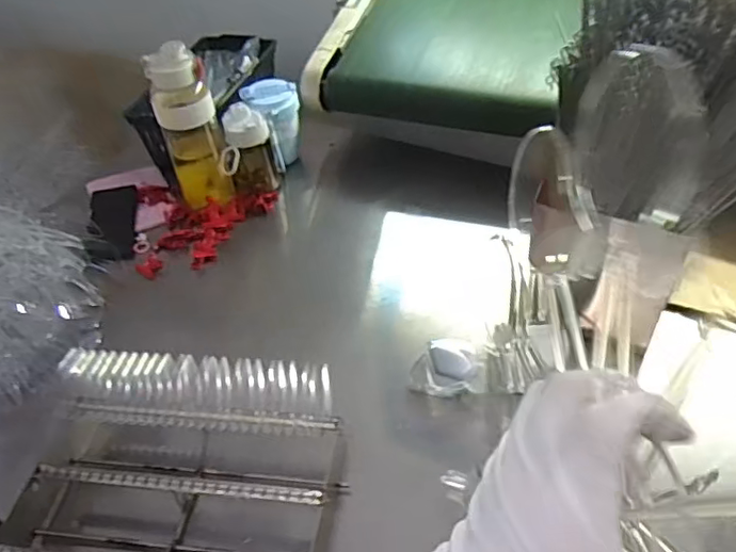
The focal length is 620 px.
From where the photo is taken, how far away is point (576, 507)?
222mm

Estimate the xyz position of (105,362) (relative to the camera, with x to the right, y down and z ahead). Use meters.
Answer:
(-0.297, 0.099, 0.699)

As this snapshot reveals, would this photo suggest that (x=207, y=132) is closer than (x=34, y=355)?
No

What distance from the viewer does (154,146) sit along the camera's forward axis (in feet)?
3.607

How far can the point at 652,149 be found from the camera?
56.0 centimetres

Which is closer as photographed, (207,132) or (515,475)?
(515,475)

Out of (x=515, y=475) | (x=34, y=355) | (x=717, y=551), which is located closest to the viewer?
(x=515, y=475)

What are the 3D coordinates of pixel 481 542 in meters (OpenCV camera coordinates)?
(0.047, 0.111, 0.251)

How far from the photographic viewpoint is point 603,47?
0.543m

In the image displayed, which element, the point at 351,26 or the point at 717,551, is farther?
the point at 351,26

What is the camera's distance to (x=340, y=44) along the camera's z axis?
1.103 meters

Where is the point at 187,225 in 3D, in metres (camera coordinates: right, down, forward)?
(-0.296, -0.081, 1.030)

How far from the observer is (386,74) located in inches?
41.77

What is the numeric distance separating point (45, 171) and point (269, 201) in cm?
66.6

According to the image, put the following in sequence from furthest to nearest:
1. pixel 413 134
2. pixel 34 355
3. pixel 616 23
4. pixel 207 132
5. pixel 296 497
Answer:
pixel 413 134 → pixel 207 132 → pixel 34 355 → pixel 296 497 → pixel 616 23

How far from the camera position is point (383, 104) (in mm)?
1054

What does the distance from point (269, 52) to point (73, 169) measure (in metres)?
0.551

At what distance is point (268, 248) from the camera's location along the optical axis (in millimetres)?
1126

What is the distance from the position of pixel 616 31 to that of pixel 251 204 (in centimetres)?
66.0

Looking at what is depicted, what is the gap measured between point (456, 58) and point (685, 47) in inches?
23.58

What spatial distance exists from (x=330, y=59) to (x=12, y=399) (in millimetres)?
720

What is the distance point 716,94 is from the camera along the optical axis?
0.520 metres

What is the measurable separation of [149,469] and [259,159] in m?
0.554
